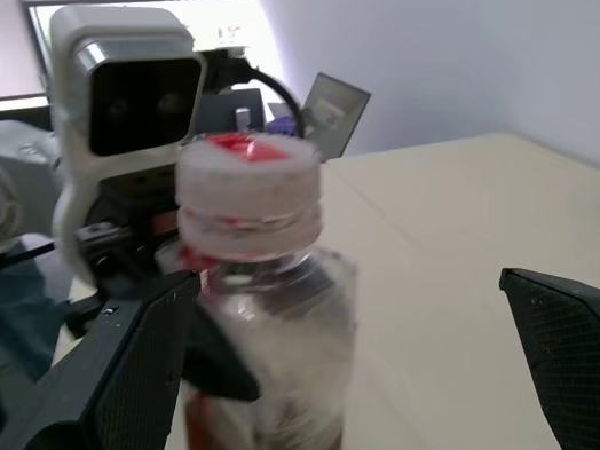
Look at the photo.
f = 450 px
Tell me how far it is between point (220, 178) and point (126, 261).
A. 76 millimetres
B. 150 millimetres
-> A
How far back from the lens is point (12, 171)?
A. 113 millimetres
B. 160 millimetres
C. 225 millimetres
D. 317 millimetres
-> C
quick q: point (220, 178) under 190 millimetres from the cam?
A. No
B. Yes
-> B
Which has more distance from the camera: point (34, 133) or point (75, 205)?
A. point (75, 205)
B. point (34, 133)
-> B
Between point (34, 133) and point (12, 171), how far is it?
A. 29 millimetres
B. 59 millimetres
C. 247 millimetres
D. 121 millimetres
-> A
Does point (126, 261) sit beyond the 240 millimetres mark from the camera?
A. No
B. Yes
-> A
